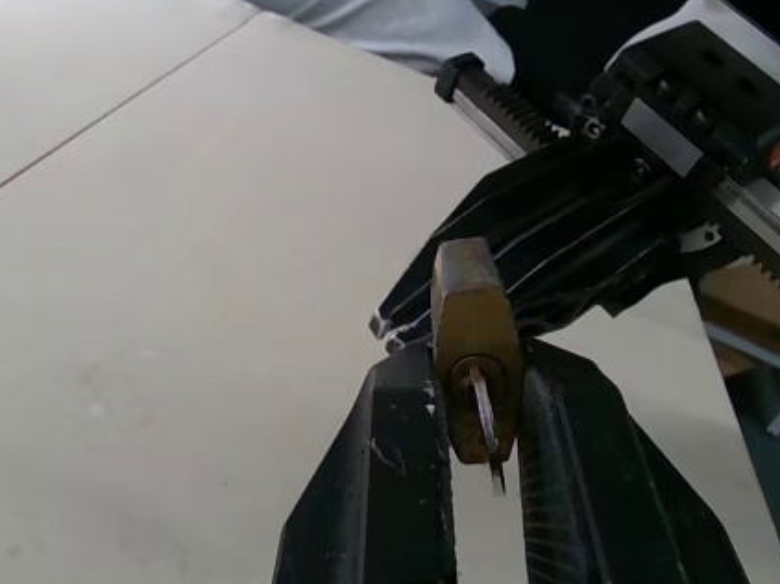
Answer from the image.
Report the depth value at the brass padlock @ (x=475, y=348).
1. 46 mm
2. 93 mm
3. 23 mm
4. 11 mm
2.

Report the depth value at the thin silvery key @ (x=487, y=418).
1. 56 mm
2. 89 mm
2.

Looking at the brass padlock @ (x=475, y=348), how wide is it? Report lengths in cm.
1.1 cm.

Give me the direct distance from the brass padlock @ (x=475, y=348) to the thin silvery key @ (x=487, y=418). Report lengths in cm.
0.9 cm.

